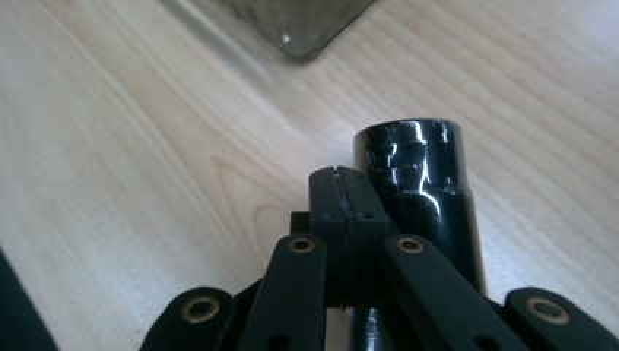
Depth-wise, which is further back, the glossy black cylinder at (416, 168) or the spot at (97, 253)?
The spot at (97, 253)
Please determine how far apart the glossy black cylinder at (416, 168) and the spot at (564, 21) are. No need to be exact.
13 cm
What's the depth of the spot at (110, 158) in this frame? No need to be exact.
15 cm
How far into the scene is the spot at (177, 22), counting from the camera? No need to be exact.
17 cm
